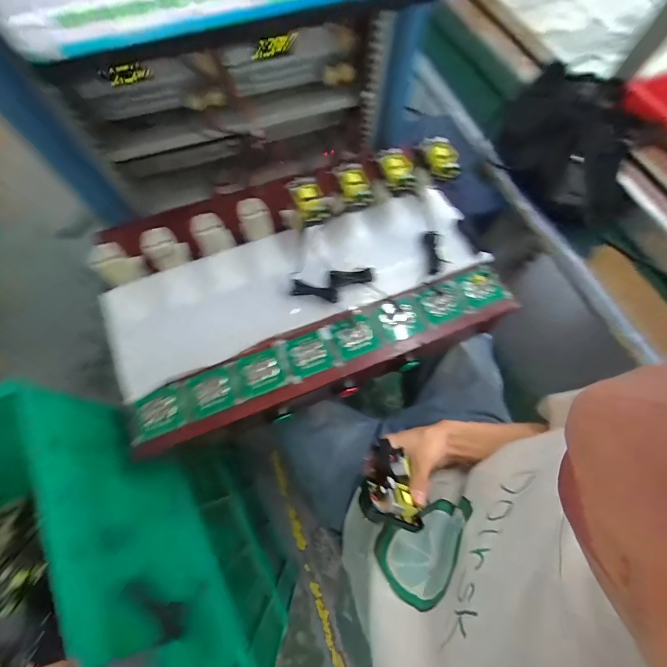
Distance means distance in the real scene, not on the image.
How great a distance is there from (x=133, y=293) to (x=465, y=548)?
533mm

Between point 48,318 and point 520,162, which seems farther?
point 48,318

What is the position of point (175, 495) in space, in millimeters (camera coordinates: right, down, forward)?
(-282, 289, 573)

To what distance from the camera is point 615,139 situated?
1.866ft

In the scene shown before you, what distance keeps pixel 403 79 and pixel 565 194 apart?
1.337 feet

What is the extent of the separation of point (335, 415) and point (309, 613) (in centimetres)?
72.5

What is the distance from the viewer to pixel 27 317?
1483 mm

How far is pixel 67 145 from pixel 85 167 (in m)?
0.034

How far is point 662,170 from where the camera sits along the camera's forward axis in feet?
1.841

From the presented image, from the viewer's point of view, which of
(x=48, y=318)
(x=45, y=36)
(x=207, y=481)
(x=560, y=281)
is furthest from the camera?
(x=48, y=318)

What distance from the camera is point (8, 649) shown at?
461mm

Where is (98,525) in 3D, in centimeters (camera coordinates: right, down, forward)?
(-29.0, 23.7, 39.9)

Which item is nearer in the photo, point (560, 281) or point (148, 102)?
point (148, 102)

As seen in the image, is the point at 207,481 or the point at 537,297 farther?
the point at 537,297

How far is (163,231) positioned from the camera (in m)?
0.486

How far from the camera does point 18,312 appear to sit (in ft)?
4.790

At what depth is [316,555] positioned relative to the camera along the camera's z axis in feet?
3.377

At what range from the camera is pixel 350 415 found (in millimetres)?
682

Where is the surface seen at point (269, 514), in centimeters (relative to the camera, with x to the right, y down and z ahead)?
(-20.6, 58.0, 103.4)

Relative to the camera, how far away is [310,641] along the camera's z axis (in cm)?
95.6

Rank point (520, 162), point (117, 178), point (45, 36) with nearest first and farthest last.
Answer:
point (45, 36), point (117, 178), point (520, 162)

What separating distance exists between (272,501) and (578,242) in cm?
105.8

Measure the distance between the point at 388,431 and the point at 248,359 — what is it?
0.349 metres
